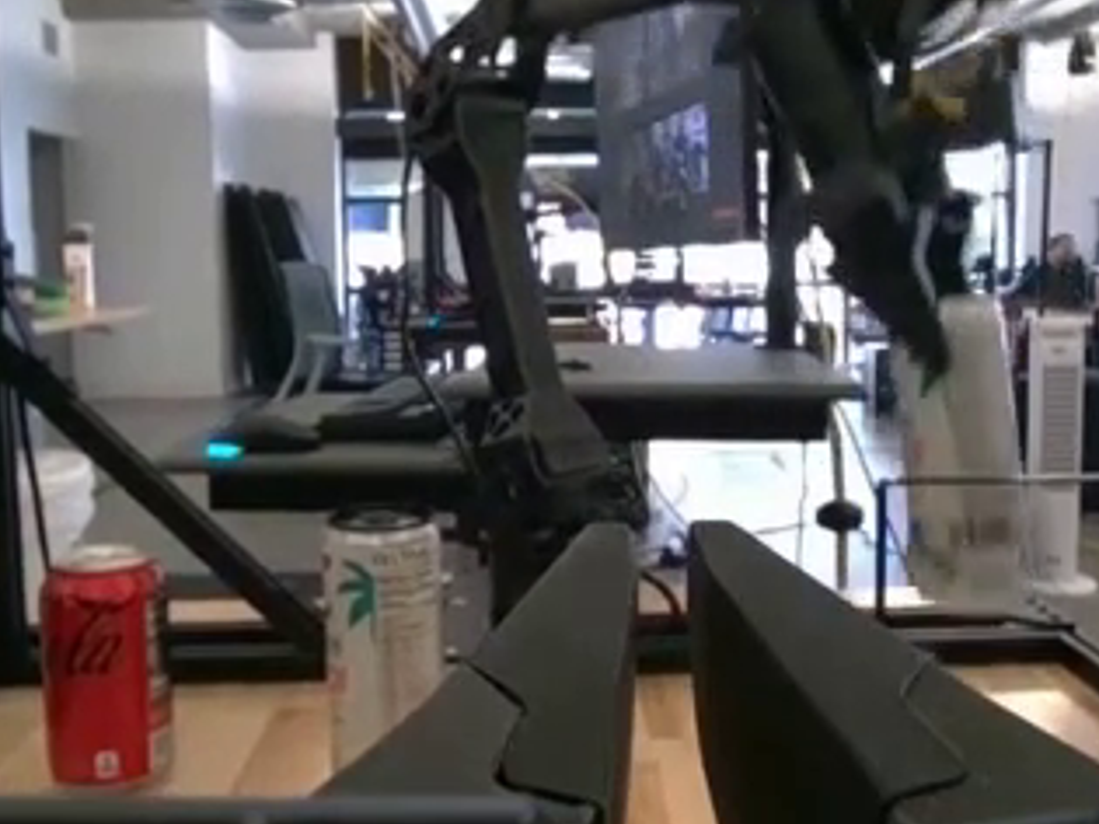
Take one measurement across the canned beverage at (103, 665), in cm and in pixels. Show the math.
Physical size: about 6.2 cm
Edge pixels: (42, 669), (164, 662)
Apparent size = sqrt((164 - 42)^2 + (669 - 662)^2) = 122 px
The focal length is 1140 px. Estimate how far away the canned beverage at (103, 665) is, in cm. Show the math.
Depth = focal length * physical size / apparent size = 1140 * 6.2 / 122 = 57.9 cm
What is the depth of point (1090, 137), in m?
5.201
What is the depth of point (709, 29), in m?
1.215
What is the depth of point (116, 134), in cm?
520.8
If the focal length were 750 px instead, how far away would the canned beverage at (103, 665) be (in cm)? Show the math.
Depth = focal length * physical size / apparent size = 750 * 6.2 / 122 = 38.1 cm
